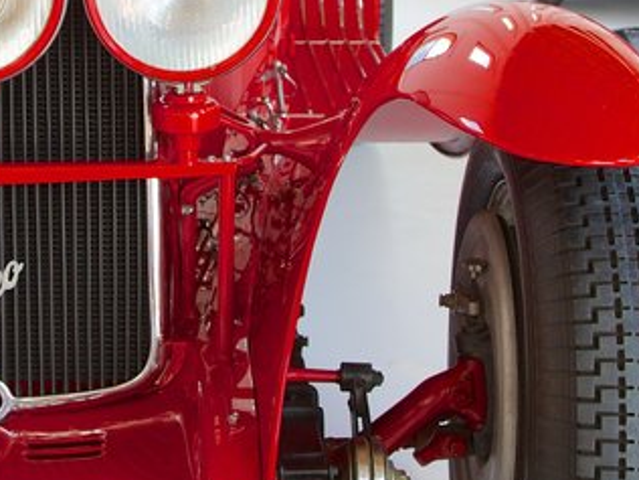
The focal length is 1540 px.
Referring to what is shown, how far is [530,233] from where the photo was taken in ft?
5.81

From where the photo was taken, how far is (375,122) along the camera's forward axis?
2.02 meters

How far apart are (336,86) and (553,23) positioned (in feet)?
4.14

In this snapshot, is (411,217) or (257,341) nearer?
(257,341)

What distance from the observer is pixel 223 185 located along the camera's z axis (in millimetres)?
1977

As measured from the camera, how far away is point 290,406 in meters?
1.98

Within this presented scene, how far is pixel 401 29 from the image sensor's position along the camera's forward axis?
571cm

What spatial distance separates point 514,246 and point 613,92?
294 mm

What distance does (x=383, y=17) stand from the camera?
4.25 m

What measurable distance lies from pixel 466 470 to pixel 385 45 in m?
2.28

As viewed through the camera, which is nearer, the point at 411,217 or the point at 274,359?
the point at 274,359

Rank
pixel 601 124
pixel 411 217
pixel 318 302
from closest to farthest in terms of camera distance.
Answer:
pixel 601 124
pixel 318 302
pixel 411 217

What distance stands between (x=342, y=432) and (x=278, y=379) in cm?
74

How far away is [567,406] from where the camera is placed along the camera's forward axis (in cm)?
169

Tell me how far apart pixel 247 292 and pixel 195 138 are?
0.32 metres

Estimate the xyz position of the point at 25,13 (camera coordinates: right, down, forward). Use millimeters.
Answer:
(-337, -259, 1731)

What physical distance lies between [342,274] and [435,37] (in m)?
1.46

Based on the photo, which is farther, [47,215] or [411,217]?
[411,217]

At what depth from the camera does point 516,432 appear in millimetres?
1837

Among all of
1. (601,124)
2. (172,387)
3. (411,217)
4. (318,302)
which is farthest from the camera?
(411,217)

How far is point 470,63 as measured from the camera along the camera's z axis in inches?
70.7

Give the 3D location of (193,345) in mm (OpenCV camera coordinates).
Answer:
(-169, 139, 2059)

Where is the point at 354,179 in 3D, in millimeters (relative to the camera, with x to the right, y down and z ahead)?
(90, -159, 4033)
